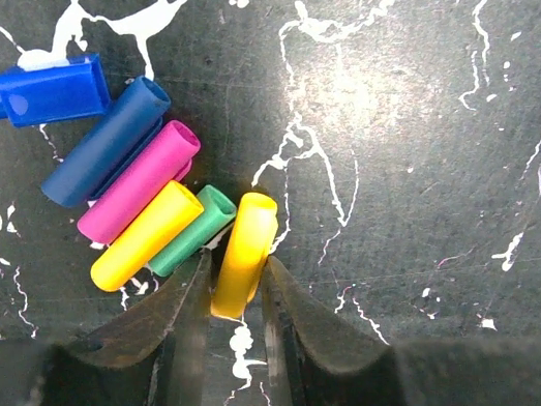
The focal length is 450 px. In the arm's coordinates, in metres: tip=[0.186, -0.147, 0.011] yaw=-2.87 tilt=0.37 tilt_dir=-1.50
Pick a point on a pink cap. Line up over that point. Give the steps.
Pink cap: at (161, 164)
Spot straight below the gripper: (234, 265)
Offset right in the picture ≈ -0.019 m
Offset up in the picture ≈ 0.041 m
Picture right, in the arm's axes = (cos(yaw), sin(yaw)) = (cos(-2.87), sin(-2.87)) = (-0.963, -0.268)
Picture up, in the arm's axes = (-sin(yaw), cos(yaw)) = (0.268, -0.963)
Move = offset right × picture right + offset up × picture up = -0.019 × (-0.963, -0.268) + 0.041 × (0.268, -0.963) = (0.029, -0.034) m
Target = tip + move = (0.186, -0.147) + (0.029, -0.034) = (0.215, -0.181) m
Length of the move = √(0.029² + (-0.034)²) = 0.045 m
Lined up to begin with (within 0.02 m)? 0.045 ≥ 0.02, so no
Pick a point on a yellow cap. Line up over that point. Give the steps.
Yellow cap: at (173, 209)
Spot straight below the gripper: (234, 265)
Offset right in the picture ≈ -0.017 m
Offset up in the picture ≈ 0.030 m
Picture right, in the arm's axes = (cos(yaw), sin(yaw)) = (cos(-2.87), sin(-2.87)) = (-0.963, -0.268)
Picture up, in the arm's axes = (-sin(yaw), cos(yaw)) = (0.268, -0.963)
Move = offset right × picture right + offset up × picture up = -0.017 × (-0.963, -0.268) + 0.030 × (0.268, -0.963) = (0.024, -0.024) m
Target = tip + move = (0.186, -0.147) + (0.024, -0.024) = (0.210, -0.171) m
Length of the move = √(0.024² + (-0.024)²) = 0.034 m
Lined up to begin with (within 0.02 m)? 0.034 ≥ 0.02, so no
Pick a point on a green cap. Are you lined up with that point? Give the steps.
Green cap: at (219, 212)
Spot straight below the gripper: (234, 265)
Offset right in the picture ≈ -0.004 m
Offset up in the picture ≈ 0.025 m
Picture right, in the arm's axes = (cos(yaw), sin(yaw)) = (cos(-2.87), sin(-2.87)) = (-0.963, -0.268)
Picture up, in the arm's axes = (-sin(yaw), cos(yaw)) = (0.268, -0.963)
Move = offset right × picture right + offset up × picture up = -0.004 × (-0.963, -0.268) + 0.025 × (0.268, -0.963) = (0.011, -0.023) m
Target = tip + move = (0.186, -0.147) + (0.011, -0.023) = (0.197, -0.170) m
Length of the move = √(0.011² + (-0.023)²) = 0.025 m
Lined up (within 0.02 m)? 0.025 ≥ 0.02, so no
